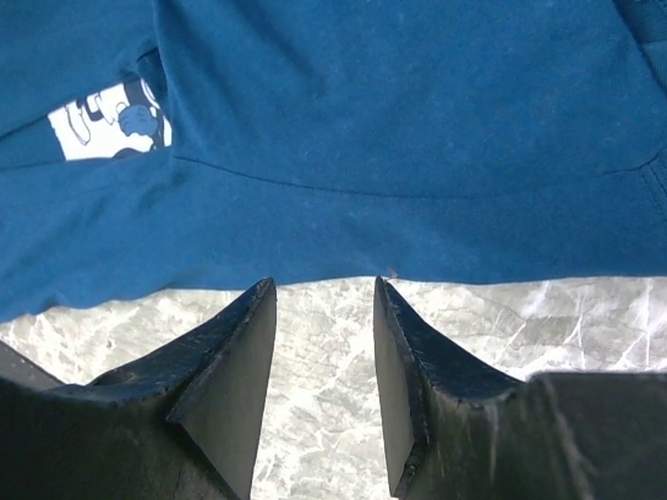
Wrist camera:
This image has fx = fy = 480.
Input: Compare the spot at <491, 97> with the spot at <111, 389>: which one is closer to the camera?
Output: spot at <111, 389>
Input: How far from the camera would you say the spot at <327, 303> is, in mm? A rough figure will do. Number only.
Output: 253
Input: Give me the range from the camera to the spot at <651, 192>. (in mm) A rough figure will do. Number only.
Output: 157
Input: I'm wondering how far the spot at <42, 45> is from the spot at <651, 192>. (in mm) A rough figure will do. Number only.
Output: 333
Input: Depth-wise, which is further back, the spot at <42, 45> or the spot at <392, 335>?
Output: spot at <42, 45>
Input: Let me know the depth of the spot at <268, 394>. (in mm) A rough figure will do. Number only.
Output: 297
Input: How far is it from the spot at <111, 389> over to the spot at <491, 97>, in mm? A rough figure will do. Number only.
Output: 161
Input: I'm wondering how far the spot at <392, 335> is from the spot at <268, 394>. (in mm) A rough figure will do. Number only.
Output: 216
